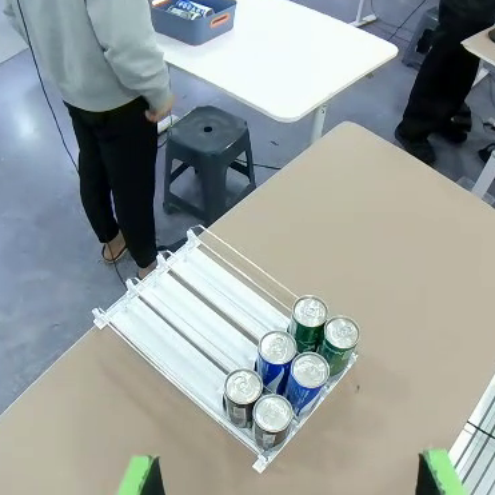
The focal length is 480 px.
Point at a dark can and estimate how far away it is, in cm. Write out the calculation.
Pixel: (243, 384)
Opposite edges: (224, 391), (256, 402)
Apparent size = √((256 - 224)² + (402 - 391)²) = 34 px
True size ≈ 4.4 cm
Distance from the camera = focal length × true size / apparent size = 480 × 4.4 / 34 = 62.1 cm
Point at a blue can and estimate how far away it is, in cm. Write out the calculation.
Pixel: (308, 371)
Opposite edges: (290, 375), (320, 392)
Apparent size = √((320 - 290)² + (392 - 375)²) = 34 px
True size ≈ 4.8 cm
Distance from the camera = focal length × true size / apparent size = 480 × 4.8 / 34 = 67.8 cm
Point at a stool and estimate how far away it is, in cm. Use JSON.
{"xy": [207, 140], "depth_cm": 169.8}
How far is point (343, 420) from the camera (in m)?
0.752
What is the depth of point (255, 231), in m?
0.915
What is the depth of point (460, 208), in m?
1.020
